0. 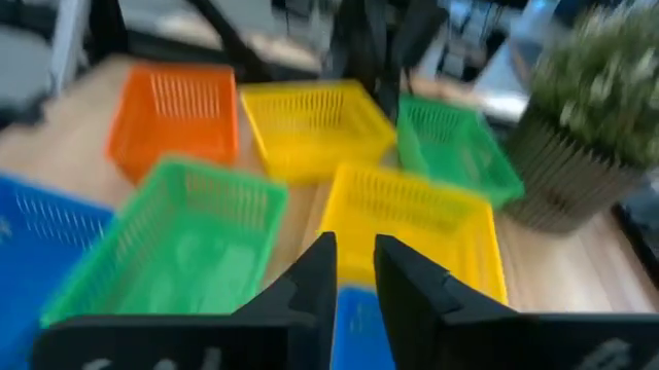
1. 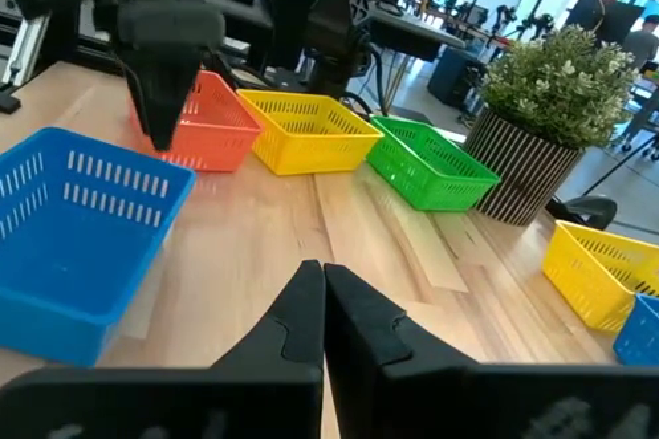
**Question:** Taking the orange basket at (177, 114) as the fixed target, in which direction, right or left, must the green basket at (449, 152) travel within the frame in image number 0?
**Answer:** left

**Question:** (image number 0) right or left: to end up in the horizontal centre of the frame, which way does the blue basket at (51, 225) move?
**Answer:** right

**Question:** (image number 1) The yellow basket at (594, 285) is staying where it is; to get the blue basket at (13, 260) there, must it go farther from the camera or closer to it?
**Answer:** farther

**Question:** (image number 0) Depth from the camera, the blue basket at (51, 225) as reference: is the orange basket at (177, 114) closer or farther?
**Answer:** farther

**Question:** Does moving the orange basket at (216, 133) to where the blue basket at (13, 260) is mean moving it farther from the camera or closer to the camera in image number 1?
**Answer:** closer

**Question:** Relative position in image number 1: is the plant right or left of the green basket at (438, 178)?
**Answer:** right

